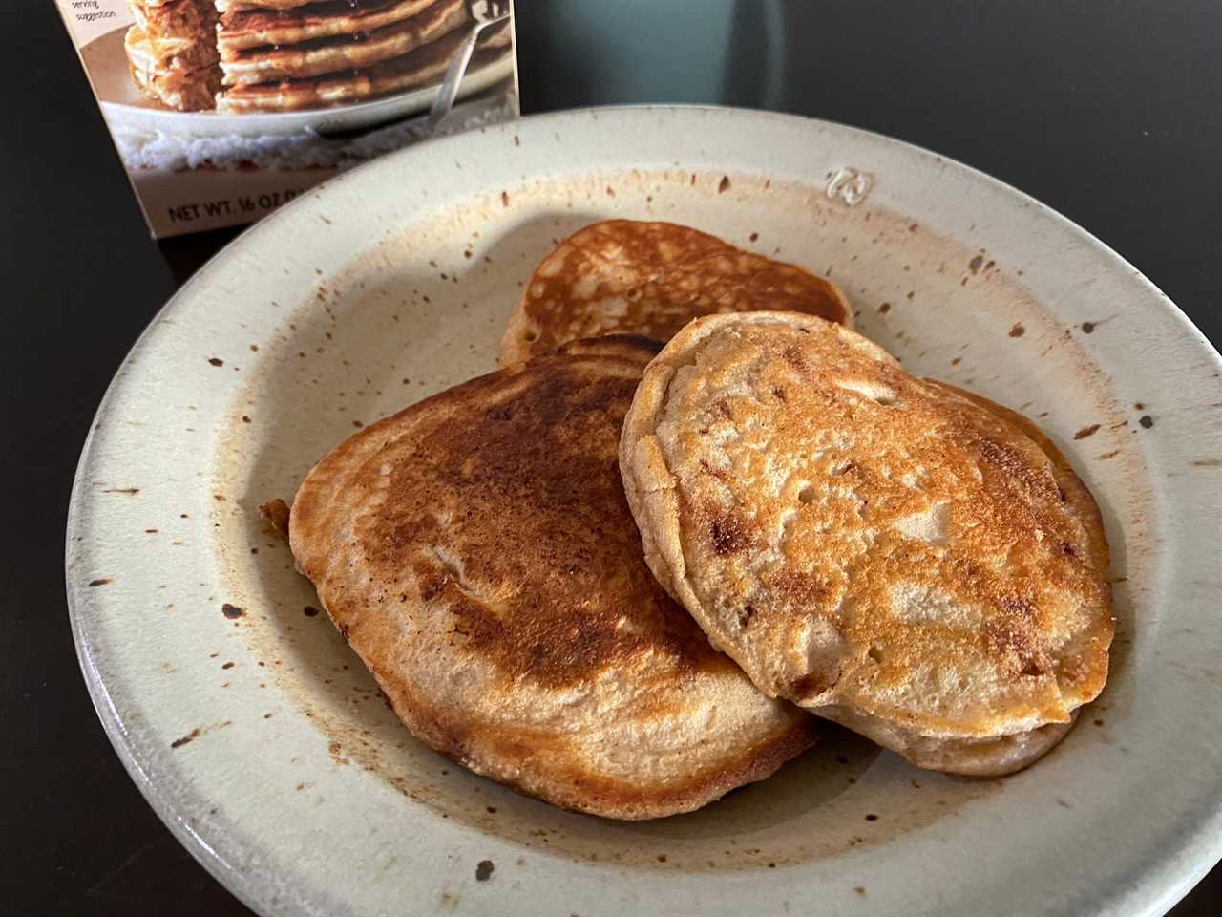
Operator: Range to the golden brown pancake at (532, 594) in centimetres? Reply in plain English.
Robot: The camera is separated from the golden brown pancake at (532, 594) by 27.2 centimetres.
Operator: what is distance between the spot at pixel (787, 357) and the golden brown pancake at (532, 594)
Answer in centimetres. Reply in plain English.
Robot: From the spot at pixel (787, 357) to the golden brown pancake at (532, 594) it is 8.2 centimetres.
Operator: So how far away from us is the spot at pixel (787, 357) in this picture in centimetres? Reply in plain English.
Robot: The distance from the camera to the spot at pixel (787, 357) is 29.5 centimetres.
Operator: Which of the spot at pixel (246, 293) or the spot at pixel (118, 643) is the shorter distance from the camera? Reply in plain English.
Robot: Between the spot at pixel (246, 293) and the spot at pixel (118, 643), the one that comes first in depth is the spot at pixel (118, 643).
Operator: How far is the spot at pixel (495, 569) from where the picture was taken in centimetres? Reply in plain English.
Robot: Seen from the camera, the spot at pixel (495, 569) lies at a depth of 27.6 centimetres.
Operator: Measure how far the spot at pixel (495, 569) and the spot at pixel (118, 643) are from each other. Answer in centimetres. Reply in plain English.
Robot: In the real scene, the spot at pixel (495, 569) and the spot at pixel (118, 643) are separated by 7.9 centimetres, point to point.
